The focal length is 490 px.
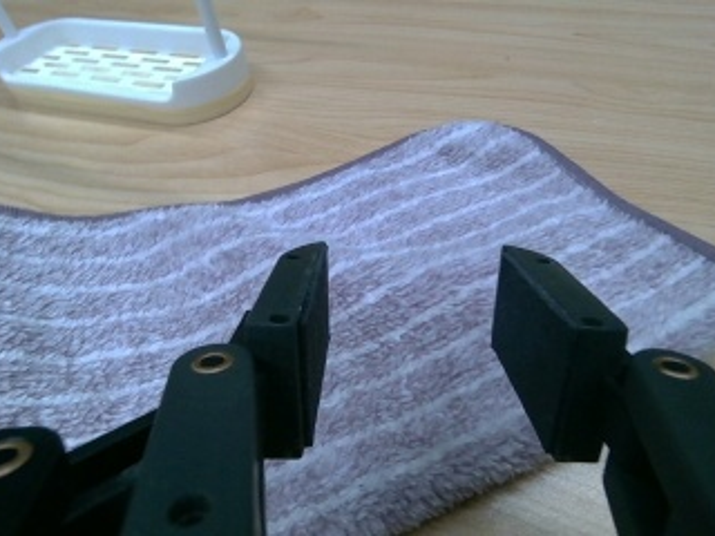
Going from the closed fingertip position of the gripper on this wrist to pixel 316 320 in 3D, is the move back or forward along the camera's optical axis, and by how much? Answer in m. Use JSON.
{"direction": "back", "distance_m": 0.023}

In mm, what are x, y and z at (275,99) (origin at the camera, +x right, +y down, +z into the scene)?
(-46, -96, 278)

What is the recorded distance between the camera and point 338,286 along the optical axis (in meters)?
0.179

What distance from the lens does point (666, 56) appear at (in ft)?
0.877

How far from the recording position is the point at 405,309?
0.169m

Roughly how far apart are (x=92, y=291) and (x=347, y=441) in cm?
12.2

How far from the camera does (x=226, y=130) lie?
0.261 metres

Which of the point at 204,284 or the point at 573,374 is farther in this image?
the point at 204,284

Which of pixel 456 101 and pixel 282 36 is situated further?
pixel 282 36

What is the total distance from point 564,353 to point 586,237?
0.415ft

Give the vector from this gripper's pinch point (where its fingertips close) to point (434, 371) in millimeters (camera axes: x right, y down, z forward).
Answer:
(12, 26, 39)

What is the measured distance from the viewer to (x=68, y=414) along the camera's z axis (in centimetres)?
15.3

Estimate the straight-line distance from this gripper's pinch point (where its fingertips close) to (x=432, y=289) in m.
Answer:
0.064

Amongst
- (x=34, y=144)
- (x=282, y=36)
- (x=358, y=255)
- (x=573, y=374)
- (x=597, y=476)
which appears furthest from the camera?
(x=282, y=36)

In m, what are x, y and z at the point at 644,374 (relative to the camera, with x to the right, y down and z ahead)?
(0.039, 0.014, 0.064)

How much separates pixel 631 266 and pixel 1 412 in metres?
0.216

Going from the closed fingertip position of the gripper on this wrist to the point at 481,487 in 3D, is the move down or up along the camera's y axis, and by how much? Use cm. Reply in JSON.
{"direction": "down", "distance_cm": 5.2}

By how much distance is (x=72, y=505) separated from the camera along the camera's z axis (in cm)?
5.8

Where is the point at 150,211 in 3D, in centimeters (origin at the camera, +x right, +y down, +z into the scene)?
(-9.3, -2.6, 22.2)

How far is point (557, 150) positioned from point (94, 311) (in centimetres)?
20.3

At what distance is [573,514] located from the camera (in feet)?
0.405

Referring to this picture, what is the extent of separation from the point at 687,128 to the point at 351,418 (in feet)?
0.684

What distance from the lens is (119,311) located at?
185 millimetres

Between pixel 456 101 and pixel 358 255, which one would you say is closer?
pixel 358 255

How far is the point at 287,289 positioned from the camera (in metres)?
0.087

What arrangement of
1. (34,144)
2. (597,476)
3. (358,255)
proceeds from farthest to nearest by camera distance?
(34,144) → (358,255) → (597,476)

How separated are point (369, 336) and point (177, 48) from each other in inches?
9.53
